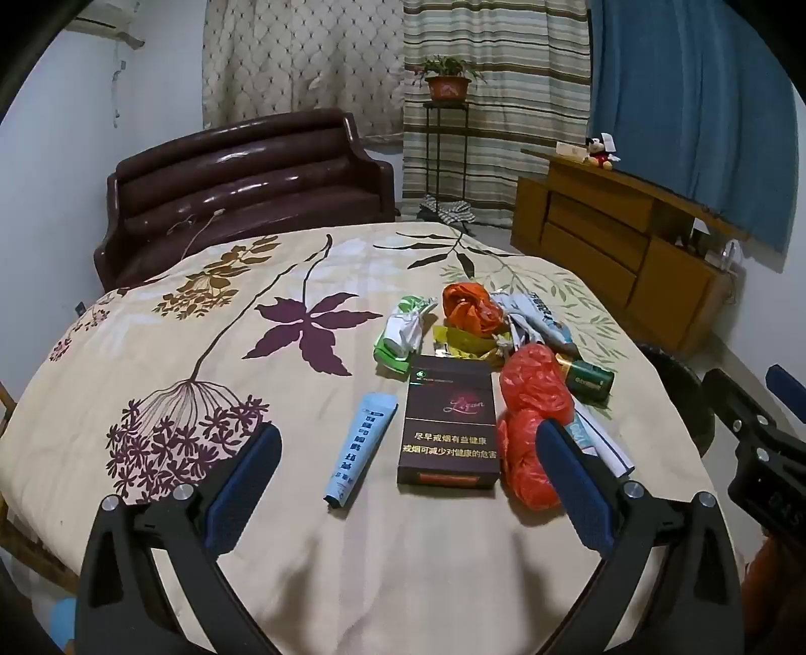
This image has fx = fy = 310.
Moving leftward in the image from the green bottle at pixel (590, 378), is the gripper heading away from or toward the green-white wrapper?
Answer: toward
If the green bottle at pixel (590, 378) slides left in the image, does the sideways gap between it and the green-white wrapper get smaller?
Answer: yes
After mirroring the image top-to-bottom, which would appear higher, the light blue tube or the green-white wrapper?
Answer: the light blue tube
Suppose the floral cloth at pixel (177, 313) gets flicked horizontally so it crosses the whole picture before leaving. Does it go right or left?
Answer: right
